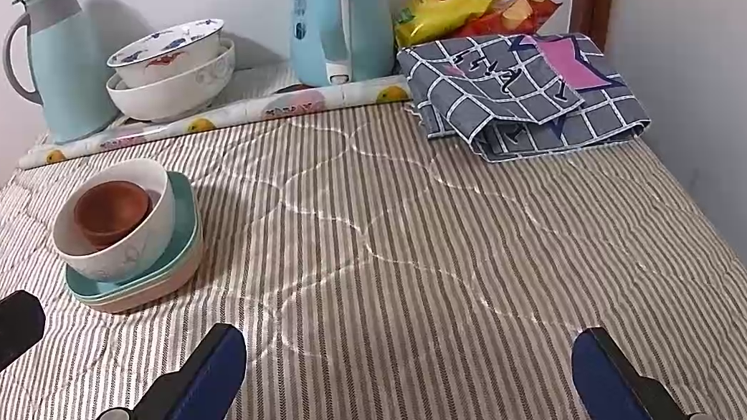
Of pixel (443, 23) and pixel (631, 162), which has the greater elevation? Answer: It's pixel (443, 23).
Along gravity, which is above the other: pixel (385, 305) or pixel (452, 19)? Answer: It's pixel (452, 19).
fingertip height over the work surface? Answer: I'd estimate 165 mm.
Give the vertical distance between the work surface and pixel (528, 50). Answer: Its height is 72 mm.
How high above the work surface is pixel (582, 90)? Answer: It's 40 mm up.
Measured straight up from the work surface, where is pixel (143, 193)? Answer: It's 60 mm up.
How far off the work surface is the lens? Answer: The camera is at 280 mm.
